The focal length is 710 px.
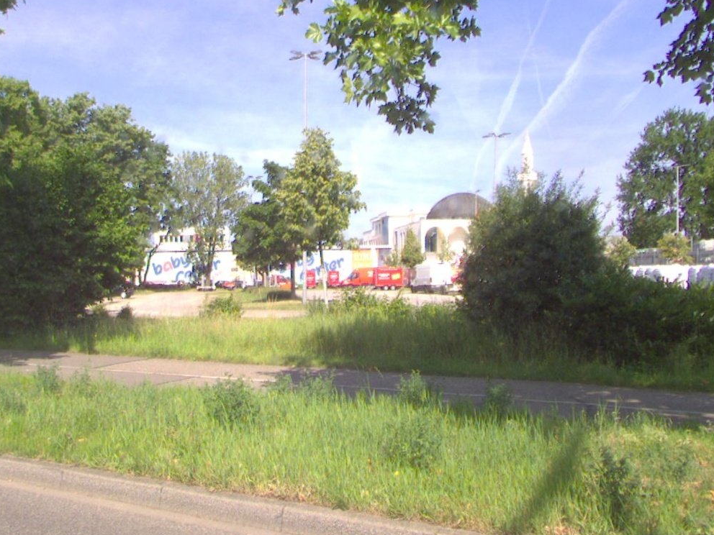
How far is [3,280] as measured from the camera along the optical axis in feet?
59.9

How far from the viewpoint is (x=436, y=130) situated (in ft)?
23.6

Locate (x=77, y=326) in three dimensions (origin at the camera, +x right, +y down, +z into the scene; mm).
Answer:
(-7258, 1455, 17489)

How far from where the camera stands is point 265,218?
3904cm

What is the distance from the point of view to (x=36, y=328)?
58.3 feet

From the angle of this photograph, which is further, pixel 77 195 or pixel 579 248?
pixel 77 195

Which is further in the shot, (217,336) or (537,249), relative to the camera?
(217,336)

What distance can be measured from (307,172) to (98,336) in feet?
30.5

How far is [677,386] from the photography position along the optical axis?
1096cm

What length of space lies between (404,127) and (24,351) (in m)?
12.3

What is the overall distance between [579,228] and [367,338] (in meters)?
4.33

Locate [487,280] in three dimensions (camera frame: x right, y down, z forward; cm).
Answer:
(235, 25, 1352)

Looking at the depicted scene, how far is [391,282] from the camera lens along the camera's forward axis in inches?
3154

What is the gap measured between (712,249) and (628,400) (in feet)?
263

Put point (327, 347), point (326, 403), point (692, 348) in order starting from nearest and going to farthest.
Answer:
point (326, 403) < point (692, 348) < point (327, 347)

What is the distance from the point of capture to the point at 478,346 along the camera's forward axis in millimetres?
13506

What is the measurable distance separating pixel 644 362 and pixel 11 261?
14281 millimetres

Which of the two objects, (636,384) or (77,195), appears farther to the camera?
(77,195)

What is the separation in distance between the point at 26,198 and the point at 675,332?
14.7 meters

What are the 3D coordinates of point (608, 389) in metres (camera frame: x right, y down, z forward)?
(3.61, 1.73, 10.96)

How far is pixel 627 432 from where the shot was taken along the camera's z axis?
6.69m

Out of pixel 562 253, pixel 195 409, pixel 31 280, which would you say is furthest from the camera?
pixel 31 280

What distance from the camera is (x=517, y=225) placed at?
44.8ft
